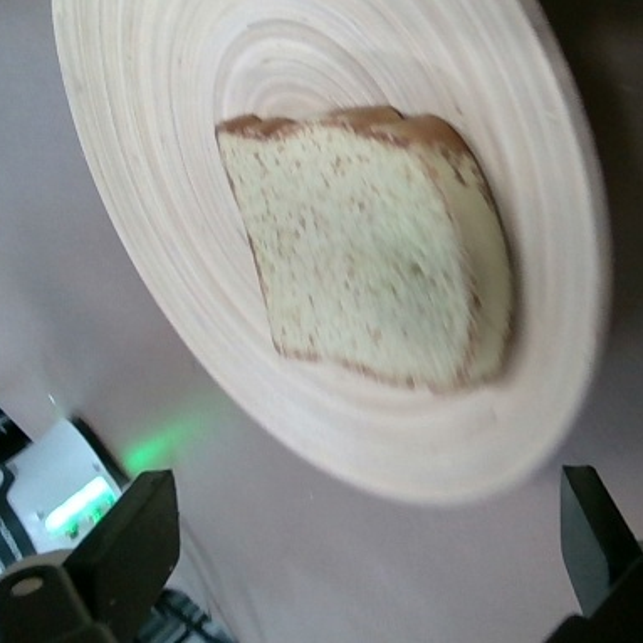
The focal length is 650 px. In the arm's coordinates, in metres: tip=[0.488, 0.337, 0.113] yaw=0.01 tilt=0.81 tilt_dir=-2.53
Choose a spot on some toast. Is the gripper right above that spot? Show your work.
Toast: pixel (376, 259)
Where the gripper would land: (535, 325)
Offset right in the picture ≈ -0.066 m
Offset up in the picture ≈ 0.003 m
Picture right, in the arm's axes = (cos(yaw), sin(yaw)) = (cos(0.01), sin(0.01)) = (1.000, 0.010)
Picture up, in the arm's axes = (-sin(yaw), cos(yaw)) = (-0.010, 1.000)
Move = offset right * picture right + offset up * picture up = -0.066 * (1.000, 0.010) + 0.003 * (-0.010, 1.000) = (-0.066, 0.002) m
Goal = tip + move = (0.488, 0.337) + (-0.066, 0.002) = (0.422, 0.339) m
Distance to move = sqrt((-0.066)^2 + 0.002^2) = 0.066 m
Lined up (within 0.02 m)? 0.066 >= 0.02, so no
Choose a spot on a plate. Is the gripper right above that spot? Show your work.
Plate: pixel (205, 5)
Where the gripper would land: (535, 325)
Offset right in the picture ≈ -0.173 m
Offset up in the picture ≈ 0.082 m
Picture right, in the arm's axes = (cos(yaw), sin(yaw)) = (cos(0.01), sin(0.01)) = (1.000, 0.010)
Picture up, in the arm's axes = (-sin(yaw), cos(yaw)) = (-0.010, 1.000)
Move = offset right * picture right + offset up * picture up = -0.173 * (1.000, 0.010) + 0.082 * (-0.010, 1.000) = (-0.174, 0.080) m
Goal = tip + move = (0.488, 0.337) + (-0.174, 0.080) = (0.314, 0.417) m
Distance to move = sqrt((-0.174)^2 + 0.080^2) = 0.192 m
Lined up (within 0.02 m)? 0.192 >= 0.02, so no
